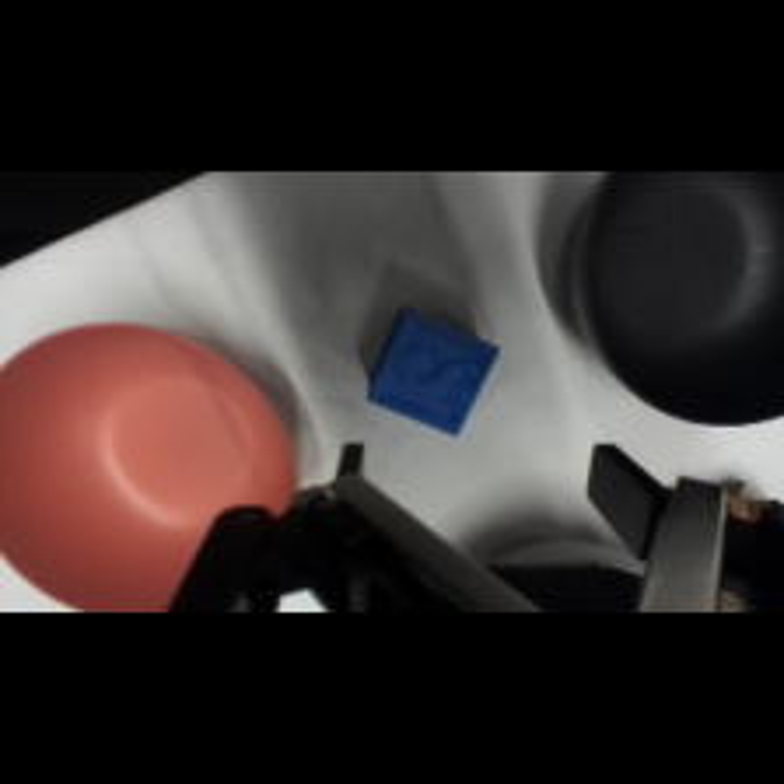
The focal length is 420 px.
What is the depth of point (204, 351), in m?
0.213
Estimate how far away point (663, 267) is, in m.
0.263
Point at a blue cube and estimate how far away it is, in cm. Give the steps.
Location: (432, 372)
Edge pixels: (381, 349), (477, 394)
Apparent span = √((477 − 381)² + (394 − 349)²) = 106 px
Real span ≈ 5.7 cm
Depth = focal length × real span ÷ apparent span = 420 × 5.7 ÷ 106 = 22.6 cm
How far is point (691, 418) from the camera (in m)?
0.221
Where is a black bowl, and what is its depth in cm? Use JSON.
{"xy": [684, 288], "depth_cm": 26.6}
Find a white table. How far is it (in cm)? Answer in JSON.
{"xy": [509, 474], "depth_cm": 29.0}
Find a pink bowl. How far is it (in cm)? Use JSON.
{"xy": [141, 456], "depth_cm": 27.7}
